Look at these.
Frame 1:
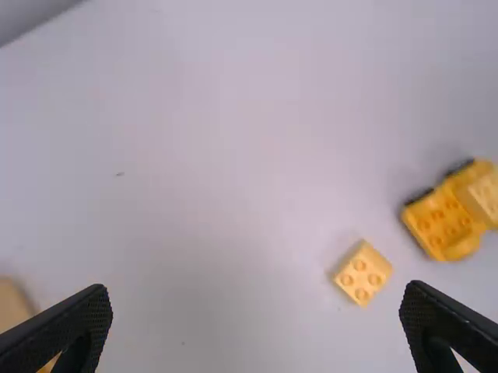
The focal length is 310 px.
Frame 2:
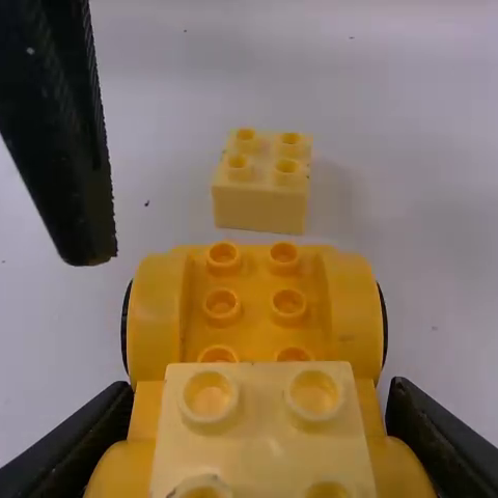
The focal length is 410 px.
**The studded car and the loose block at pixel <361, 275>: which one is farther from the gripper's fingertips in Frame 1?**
the studded car

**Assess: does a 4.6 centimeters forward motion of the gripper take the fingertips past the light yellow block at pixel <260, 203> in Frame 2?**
no

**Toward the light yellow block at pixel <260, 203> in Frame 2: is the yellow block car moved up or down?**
up

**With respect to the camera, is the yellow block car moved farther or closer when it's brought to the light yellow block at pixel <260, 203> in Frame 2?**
farther

